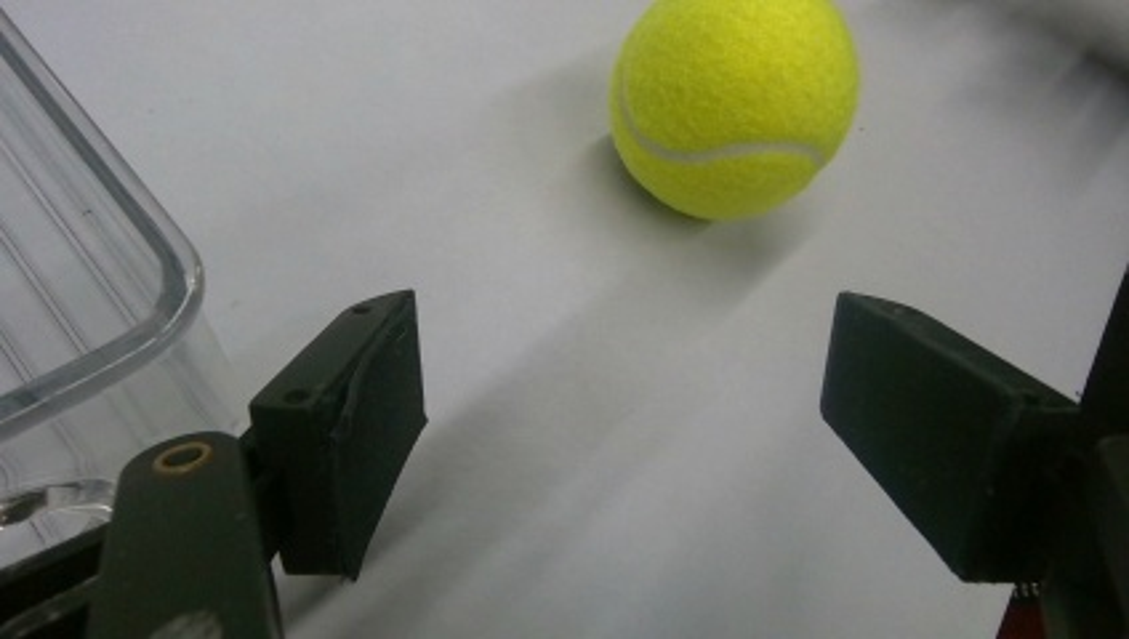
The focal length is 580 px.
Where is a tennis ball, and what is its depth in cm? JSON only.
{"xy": [736, 78], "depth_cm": 13.4}
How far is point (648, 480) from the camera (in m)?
0.142
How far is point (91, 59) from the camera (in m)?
0.159
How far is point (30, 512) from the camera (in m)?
0.112
